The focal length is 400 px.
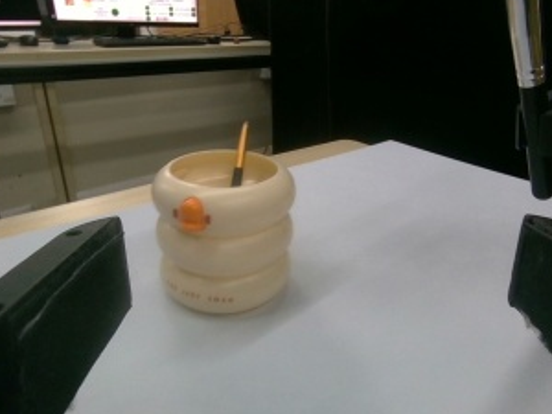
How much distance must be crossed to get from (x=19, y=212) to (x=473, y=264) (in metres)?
1.456

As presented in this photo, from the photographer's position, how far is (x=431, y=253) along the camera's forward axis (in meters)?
0.379

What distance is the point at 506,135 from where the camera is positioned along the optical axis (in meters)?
1.056

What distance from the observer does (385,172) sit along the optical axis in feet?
1.872

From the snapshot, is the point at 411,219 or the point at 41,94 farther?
the point at 41,94

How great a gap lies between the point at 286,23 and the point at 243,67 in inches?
9.28

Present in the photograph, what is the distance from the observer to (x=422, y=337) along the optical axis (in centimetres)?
27.8

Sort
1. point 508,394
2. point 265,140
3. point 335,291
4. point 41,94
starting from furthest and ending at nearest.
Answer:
point 265,140 → point 41,94 → point 335,291 → point 508,394

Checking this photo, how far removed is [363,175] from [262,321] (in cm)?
32.1

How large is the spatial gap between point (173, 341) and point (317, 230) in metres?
0.192

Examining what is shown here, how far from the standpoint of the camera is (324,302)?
31.0 centimetres

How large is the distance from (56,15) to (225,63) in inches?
29.80

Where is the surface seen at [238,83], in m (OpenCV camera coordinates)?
(-0.170, -0.555, 1.796)

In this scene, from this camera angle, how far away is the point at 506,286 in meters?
0.335

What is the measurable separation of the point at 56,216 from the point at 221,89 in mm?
1388

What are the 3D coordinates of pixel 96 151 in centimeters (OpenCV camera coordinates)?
(-66.5, -20.5, 148.4)

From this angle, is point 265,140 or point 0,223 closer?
point 0,223

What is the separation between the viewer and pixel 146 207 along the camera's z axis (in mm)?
447

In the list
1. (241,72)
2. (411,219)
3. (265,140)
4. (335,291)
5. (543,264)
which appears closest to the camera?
(543,264)

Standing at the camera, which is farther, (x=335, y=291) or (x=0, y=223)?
(x=0, y=223)

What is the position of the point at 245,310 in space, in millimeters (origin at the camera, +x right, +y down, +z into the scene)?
(-22, 75, 291)

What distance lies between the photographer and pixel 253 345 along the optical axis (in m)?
0.268

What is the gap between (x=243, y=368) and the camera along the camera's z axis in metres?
0.250
